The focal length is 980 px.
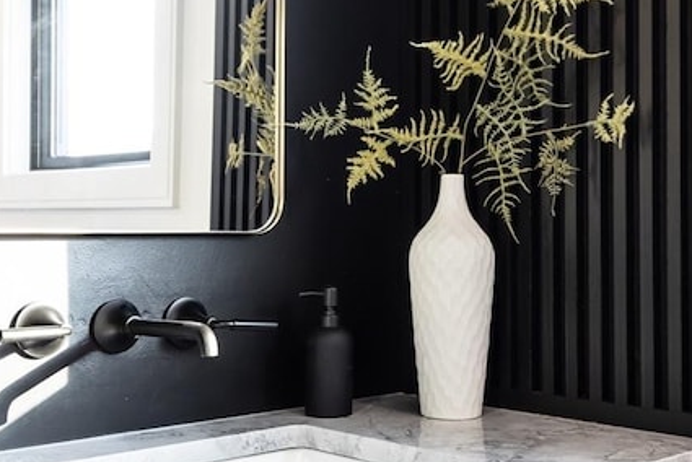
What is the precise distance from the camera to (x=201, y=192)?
1400 mm

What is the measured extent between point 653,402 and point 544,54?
0.55 meters

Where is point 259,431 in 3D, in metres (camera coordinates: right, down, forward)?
(-0.12, 0.28, 1.37)

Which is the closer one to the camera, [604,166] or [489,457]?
[489,457]

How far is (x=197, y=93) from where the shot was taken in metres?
1.38

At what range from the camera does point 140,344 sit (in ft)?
4.45

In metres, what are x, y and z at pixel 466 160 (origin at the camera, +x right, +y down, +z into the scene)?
(0.20, -0.12, 1.61)

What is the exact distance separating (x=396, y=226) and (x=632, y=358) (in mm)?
480

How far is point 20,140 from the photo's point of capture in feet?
3.99

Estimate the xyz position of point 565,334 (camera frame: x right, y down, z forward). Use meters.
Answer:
(0.33, 0.16, 1.49)

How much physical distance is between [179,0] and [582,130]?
62 cm

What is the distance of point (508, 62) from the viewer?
158 cm

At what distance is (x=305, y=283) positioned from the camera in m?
1.56

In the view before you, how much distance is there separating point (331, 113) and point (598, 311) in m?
0.53

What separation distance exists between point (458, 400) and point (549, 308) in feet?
0.68

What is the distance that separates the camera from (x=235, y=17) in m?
1.45

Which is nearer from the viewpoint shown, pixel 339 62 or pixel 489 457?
pixel 489 457

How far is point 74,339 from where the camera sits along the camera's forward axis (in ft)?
4.20

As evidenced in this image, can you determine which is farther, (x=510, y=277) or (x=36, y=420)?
(x=510, y=277)

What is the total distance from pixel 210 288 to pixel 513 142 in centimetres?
50

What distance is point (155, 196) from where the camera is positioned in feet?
4.41
